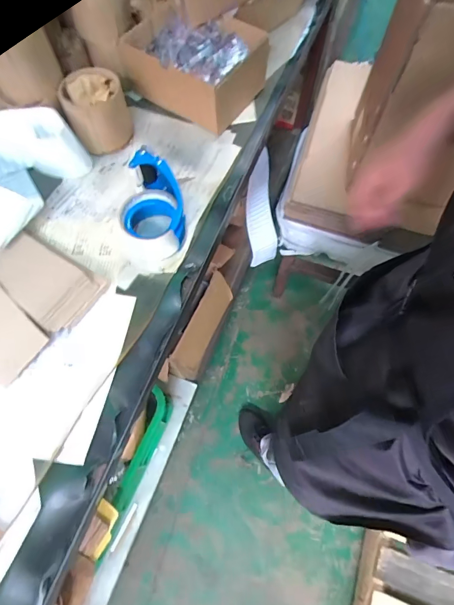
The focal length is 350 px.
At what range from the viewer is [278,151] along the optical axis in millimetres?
1067

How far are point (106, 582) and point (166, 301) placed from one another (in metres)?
0.632

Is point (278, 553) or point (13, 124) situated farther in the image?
point (278, 553)

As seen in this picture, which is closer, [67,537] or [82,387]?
[67,537]

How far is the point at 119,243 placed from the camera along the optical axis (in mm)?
517

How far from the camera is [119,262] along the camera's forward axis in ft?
1.667

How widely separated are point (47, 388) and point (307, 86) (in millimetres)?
1119

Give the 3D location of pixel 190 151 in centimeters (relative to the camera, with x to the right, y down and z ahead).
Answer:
(-5.9, -24.5, 57.5)

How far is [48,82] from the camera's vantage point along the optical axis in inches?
19.97

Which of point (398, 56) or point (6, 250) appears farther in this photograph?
point (398, 56)

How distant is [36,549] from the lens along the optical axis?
369 mm

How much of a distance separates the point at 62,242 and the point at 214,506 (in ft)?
3.067

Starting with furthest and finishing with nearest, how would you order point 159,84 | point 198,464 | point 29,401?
point 198,464, point 159,84, point 29,401

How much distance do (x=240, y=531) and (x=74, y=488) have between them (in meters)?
0.833

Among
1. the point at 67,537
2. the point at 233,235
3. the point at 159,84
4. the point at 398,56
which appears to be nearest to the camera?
the point at 67,537

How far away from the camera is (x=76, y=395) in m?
0.441

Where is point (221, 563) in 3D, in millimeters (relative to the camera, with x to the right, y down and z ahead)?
(-15, 736, 996)

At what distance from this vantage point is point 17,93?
515 millimetres

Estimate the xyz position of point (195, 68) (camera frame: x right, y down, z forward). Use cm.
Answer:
(-5.3, -39.0, 59.0)

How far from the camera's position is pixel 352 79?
857mm

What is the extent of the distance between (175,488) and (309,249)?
80.8 centimetres

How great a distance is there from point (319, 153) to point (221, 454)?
0.939 m

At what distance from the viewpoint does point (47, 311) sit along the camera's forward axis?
0.450 meters
